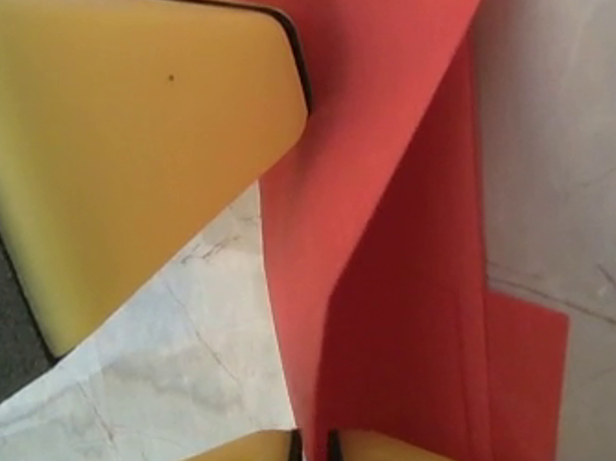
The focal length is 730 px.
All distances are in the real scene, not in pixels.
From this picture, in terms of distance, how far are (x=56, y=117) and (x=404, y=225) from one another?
0.043 metres

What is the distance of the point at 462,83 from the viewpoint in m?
0.078

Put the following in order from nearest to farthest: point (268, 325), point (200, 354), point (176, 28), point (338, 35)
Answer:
1. point (176, 28)
2. point (338, 35)
3. point (268, 325)
4. point (200, 354)

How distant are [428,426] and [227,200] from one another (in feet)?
0.126

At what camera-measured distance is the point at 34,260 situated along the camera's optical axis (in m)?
0.064

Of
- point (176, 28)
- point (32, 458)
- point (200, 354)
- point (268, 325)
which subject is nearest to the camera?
point (176, 28)

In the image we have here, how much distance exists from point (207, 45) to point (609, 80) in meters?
0.038

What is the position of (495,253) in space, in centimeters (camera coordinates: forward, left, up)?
(8.0, -2.0, -0.2)

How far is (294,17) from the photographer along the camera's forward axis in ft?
0.310

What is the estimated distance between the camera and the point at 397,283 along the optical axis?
0.295 feet

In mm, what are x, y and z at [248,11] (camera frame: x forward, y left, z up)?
(76, 6, 23)

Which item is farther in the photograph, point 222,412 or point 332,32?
point 222,412

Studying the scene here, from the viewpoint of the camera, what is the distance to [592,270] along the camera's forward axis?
71mm

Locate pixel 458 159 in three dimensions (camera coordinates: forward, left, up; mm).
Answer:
(80, -17, 8)

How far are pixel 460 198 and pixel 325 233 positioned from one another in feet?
0.072

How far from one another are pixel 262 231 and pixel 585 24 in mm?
60

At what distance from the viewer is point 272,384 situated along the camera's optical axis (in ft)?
0.397

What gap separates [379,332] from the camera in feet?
0.306

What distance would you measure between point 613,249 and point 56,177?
0.051m

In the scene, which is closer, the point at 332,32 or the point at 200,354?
the point at 332,32

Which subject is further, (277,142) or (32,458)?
(32,458)

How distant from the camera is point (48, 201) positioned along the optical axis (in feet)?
0.204

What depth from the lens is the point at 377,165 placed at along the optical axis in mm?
87
